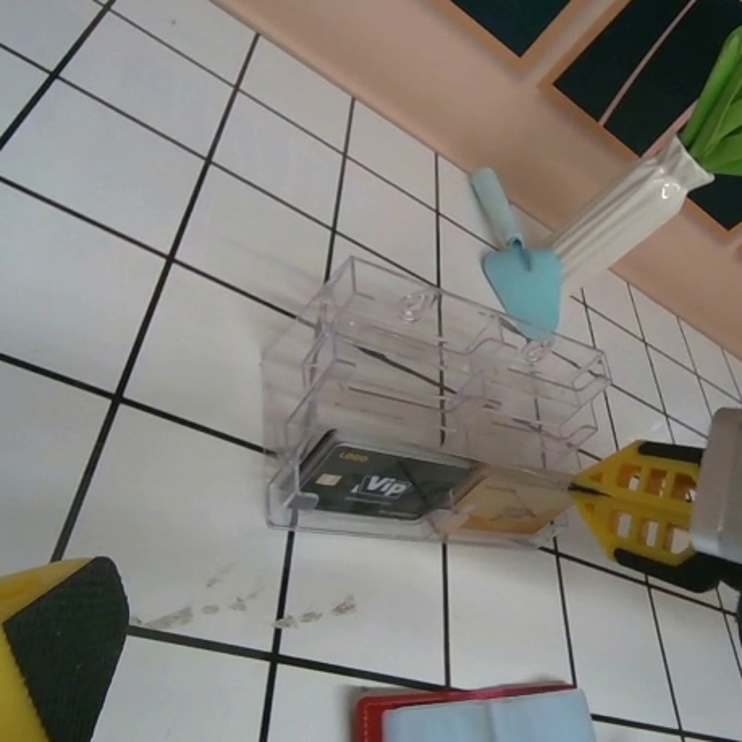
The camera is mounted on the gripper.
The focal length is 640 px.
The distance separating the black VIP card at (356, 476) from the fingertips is 9 inches.
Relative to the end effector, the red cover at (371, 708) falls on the left.
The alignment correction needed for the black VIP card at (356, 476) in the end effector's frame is 1 inch left and 5 inches down.
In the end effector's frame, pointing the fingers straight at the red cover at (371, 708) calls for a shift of 1 inch left and 8 inches down.
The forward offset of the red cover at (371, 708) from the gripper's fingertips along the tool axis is 5 inches.
